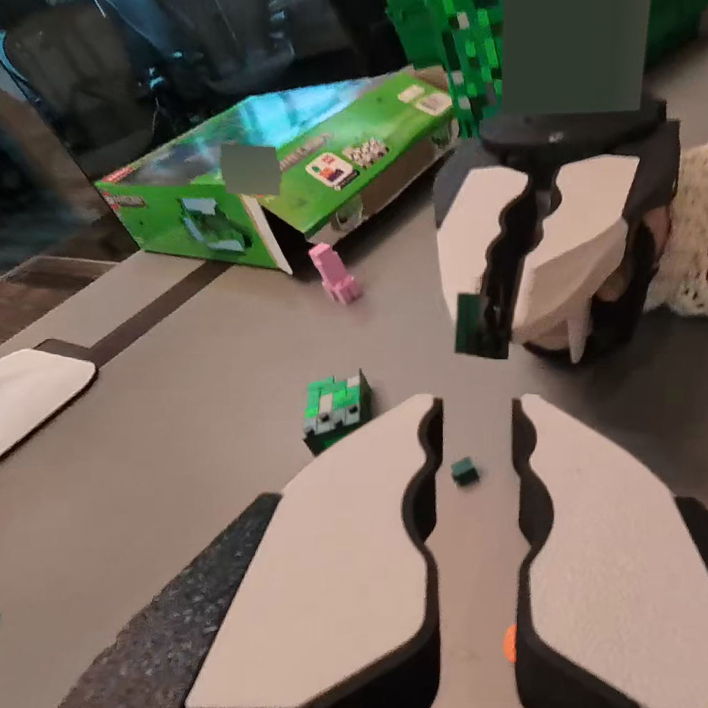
Of point (581, 196) and point (194, 73), the lower depth value goes to point (581, 196).
Of point (612, 318) and point (298, 658), the lower depth value goes to point (298, 658).
Seen from the camera, point (430, 301) lies at a depth of 39 cm.
In camera coordinates, point (111, 16) has a depth of 332 cm.
